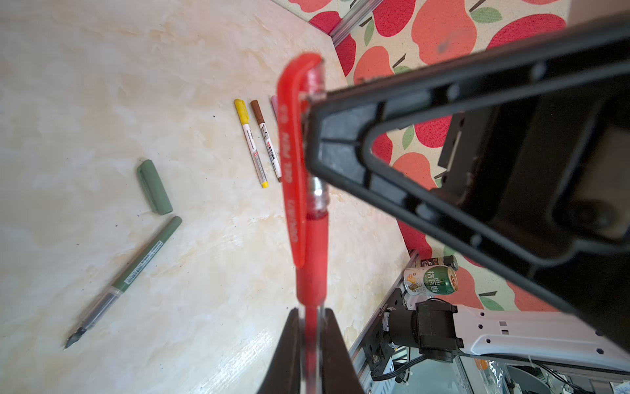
Operator: which is deeper the point at x=120, y=294 or the point at x=242, y=143
Answer in a sentence.
Robot: Between the point at x=242, y=143 and the point at x=120, y=294, the one that lies farther from the camera is the point at x=242, y=143.
Operator: 20cm — is the point at x=299, y=358 closer than that to the camera? (Y/N)
Robot: Y
Operator: Give me the range from the camera to the point at x=197, y=335. Answer in a sentence.
Robot: The depth of the point at x=197, y=335 is 23.6cm.
Operator: What distance is there between the point at x=242, y=143 and the point at x=197, y=335? Answer in a sentence.
Robot: The 3D distance between the point at x=242, y=143 and the point at x=197, y=335 comes to 24.2cm.
Operator: distance from camera to the point at x=413, y=258? Answer in a sentence.
Robot: The camera sees the point at x=413, y=258 at a depth of 68.0cm.
Operator: Compute the depth of the point at x=438, y=305 in camera coordinates. Answer in a sentence.
Robot: Along the camera's viewing axis, the point at x=438, y=305 is 40.0cm out.
Operator: Estimate how far from the lens the point at x=384, y=346 is. Answer in a sentence.
Robot: From the viewpoint of this photo, the point at x=384, y=346 is 43.7cm away.
